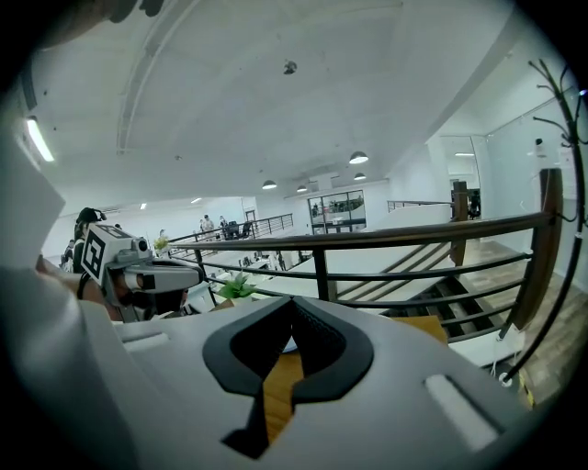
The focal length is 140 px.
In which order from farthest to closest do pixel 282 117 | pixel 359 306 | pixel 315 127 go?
pixel 315 127
pixel 282 117
pixel 359 306

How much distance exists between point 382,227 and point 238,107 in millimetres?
3544

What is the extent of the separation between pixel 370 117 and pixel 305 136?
1.94 m

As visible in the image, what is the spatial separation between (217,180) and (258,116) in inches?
93.35

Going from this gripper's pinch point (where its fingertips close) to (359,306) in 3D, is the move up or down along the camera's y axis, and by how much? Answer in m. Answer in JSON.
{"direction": "down", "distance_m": 0.361}

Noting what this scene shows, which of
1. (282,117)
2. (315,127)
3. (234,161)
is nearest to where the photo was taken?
(282,117)

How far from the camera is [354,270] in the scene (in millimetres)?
2015

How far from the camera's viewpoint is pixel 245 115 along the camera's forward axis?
2.50 m

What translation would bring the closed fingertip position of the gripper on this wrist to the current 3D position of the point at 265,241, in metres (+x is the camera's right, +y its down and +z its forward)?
(-0.173, 0.029, 0.715)

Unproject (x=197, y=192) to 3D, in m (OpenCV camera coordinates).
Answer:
(-2.925, -1.080, 3.564)

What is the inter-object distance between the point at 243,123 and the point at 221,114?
590 millimetres

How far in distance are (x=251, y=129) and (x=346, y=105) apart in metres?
2.44

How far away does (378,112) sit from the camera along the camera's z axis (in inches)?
100.66

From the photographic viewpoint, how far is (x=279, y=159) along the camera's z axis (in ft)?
16.46

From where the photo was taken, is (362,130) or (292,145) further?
(292,145)

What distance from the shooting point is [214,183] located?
393.0 cm

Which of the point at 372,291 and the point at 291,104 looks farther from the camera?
the point at 291,104

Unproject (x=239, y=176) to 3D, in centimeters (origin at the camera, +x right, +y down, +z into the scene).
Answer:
(-198.5, -185.5, 458.4)

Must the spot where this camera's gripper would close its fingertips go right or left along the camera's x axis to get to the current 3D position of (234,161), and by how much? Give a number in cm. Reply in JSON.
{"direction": "left", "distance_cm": 200.0}

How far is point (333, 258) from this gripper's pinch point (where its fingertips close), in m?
2.22

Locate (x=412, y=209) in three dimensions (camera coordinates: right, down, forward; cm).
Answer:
(172.1, -27.0, 163.7)

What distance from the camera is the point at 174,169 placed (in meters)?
2.74

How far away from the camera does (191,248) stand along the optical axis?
4.414 feet

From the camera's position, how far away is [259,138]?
3502mm

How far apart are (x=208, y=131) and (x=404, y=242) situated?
13.552 ft

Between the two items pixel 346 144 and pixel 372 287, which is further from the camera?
pixel 346 144

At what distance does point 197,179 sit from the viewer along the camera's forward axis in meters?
3.42
